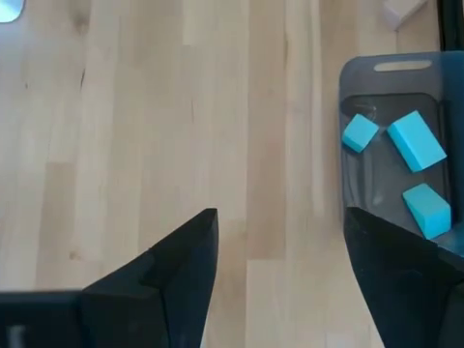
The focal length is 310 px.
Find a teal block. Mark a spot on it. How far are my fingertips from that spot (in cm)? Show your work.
Where the fingertips would meet: pixel (281, 228), depth: about 10.9 cm
Teal block: pixel (429, 207), depth: about 34.8 cm
Forward = object depth - fingertip depth = 34.8 - 10.9 = 23.9 cm
Right of the fingertips: about 19.0 cm
Down from the fingertips: about 1.8 cm
Total distance = sqrt(forward^2 + right^2 + down^2) = sqrt(23.9^2 + 19.0^2 + 1.8^2) = 30.6 cm
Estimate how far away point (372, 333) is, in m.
0.355
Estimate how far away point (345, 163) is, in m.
0.384
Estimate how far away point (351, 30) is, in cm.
41.0
